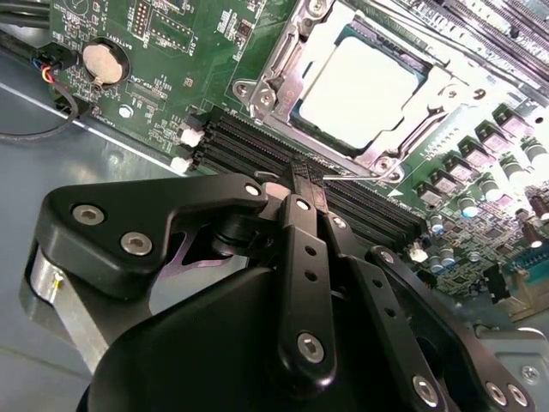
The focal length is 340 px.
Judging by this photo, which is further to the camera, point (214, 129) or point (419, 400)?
point (214, 129)

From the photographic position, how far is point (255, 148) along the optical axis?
187mm

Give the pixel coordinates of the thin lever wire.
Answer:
(360, 179)

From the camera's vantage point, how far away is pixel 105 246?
0.068 m

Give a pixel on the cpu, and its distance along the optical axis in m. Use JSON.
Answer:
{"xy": [359, 90], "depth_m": 0.151}

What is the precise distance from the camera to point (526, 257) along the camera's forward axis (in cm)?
20.7

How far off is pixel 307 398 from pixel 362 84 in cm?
12.8

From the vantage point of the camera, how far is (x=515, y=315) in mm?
208

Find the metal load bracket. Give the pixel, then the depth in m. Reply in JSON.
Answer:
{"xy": [283, 81], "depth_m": 0.156}

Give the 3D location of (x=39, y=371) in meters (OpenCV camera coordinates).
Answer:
(-0.082, 0.059, 0.118)

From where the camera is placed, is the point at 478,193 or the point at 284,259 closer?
the point at 284,259

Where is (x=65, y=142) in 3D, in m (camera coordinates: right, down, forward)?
(-0.111, -0.033, 0.180)

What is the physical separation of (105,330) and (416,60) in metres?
0.147

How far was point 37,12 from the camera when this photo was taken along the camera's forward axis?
17.1 cm

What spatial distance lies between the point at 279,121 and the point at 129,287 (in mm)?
123

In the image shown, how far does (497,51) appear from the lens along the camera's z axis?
0.450 ft

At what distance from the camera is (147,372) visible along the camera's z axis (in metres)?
0.053

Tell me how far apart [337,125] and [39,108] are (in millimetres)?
162

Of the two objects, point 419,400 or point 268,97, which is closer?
point 419,400

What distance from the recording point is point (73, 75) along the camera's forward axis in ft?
0.591
